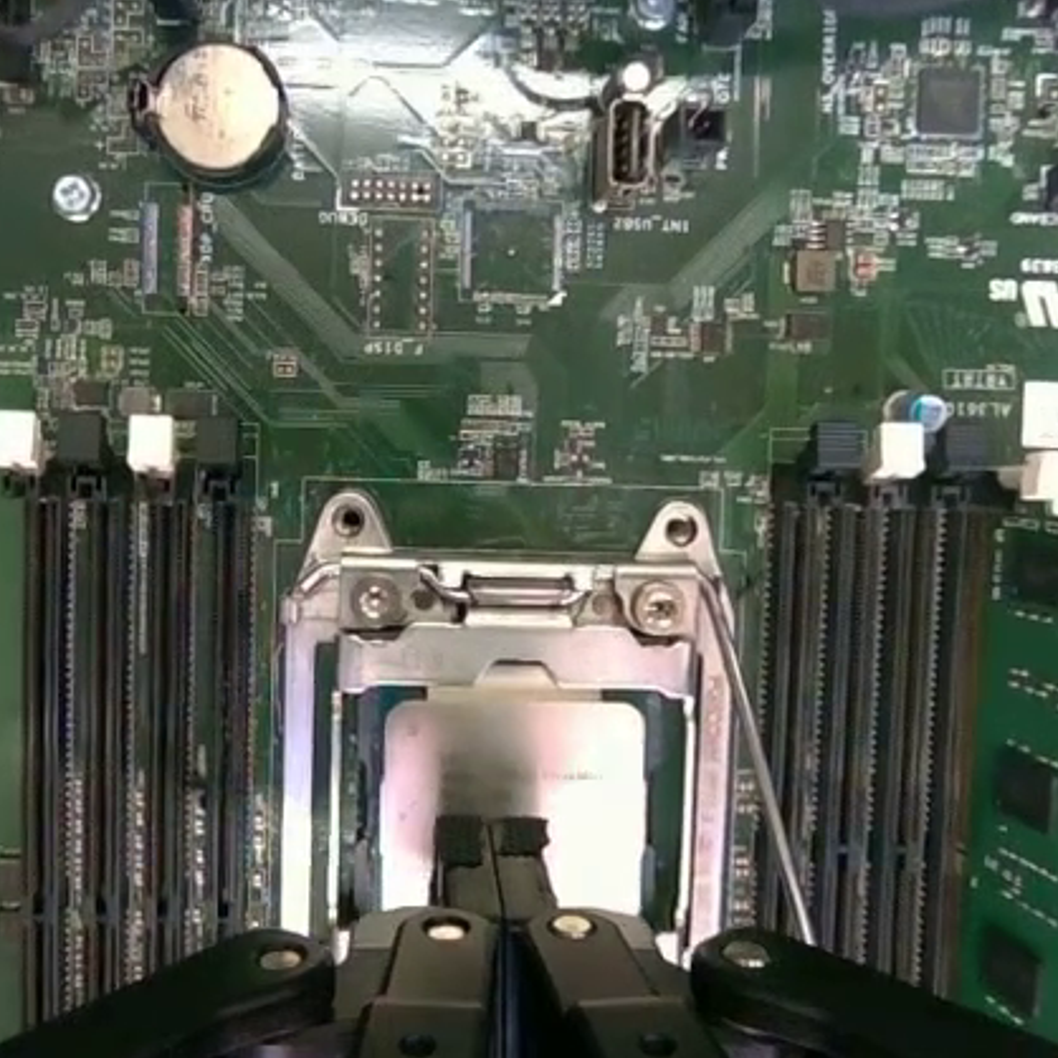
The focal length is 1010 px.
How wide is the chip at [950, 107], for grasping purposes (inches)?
0.4 in
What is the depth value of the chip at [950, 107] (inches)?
6.7 in
